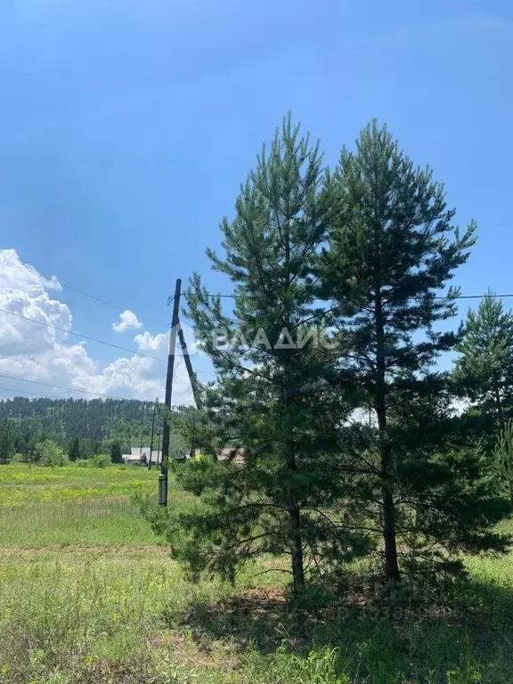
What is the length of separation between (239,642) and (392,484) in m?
2.96

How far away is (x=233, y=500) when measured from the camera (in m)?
6.04

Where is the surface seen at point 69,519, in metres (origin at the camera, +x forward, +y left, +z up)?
(14.60, 6.30, -5.97)

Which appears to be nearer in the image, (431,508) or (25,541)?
(431,508)

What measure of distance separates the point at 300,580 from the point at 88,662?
3.10 meters

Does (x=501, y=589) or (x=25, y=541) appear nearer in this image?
(x=501, y=589)

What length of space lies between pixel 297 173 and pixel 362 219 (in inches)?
49.9

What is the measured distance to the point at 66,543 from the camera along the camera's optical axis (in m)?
11.4

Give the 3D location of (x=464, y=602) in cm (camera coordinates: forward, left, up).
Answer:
(625, -299, -375)

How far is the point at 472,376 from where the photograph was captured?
6906 mm

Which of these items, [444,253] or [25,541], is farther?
[25,541]

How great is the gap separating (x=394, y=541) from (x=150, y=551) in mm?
6749

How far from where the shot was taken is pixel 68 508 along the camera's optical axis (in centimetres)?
1684

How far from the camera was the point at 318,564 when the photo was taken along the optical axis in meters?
5.97

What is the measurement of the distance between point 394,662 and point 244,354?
13.0ft

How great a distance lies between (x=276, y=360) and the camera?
6.27 meters

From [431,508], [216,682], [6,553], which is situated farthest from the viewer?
[6,553]

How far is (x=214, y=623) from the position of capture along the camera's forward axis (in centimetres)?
536

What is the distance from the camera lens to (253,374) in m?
6.39

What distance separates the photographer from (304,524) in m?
5.84

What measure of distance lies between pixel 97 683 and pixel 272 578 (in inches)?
199

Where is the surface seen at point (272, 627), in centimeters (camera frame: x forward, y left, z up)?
(525, -19, -344)

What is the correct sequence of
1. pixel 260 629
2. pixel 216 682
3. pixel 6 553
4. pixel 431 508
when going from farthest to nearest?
pixel 6 553
pixel 431 508
pixel 260 629
pixel 216 682
